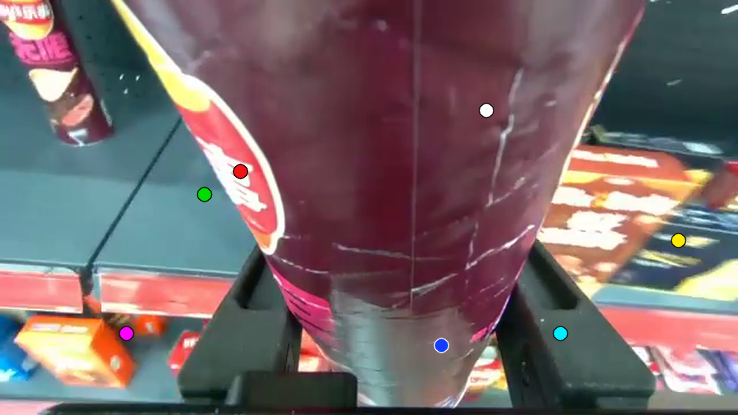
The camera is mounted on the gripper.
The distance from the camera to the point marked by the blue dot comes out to 8 cm.
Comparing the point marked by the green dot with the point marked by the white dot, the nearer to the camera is the point marked by the white dot.
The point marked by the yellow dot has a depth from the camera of 40 cm.
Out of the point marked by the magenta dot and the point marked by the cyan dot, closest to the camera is the point marked by the cyan dot.
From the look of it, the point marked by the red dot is 5 cm from the camera.
